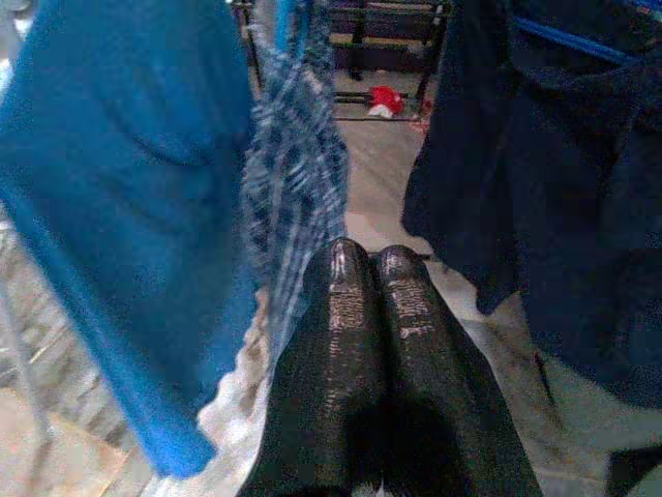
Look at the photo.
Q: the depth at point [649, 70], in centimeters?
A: about 33.2 cm
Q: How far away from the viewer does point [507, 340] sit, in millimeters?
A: about 931 mm
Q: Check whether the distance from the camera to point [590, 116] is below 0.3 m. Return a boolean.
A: false
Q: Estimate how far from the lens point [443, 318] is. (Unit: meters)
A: about 0.069 m
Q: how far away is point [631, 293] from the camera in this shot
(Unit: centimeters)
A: about 40.8 cm
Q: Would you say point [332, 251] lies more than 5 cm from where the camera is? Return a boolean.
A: true
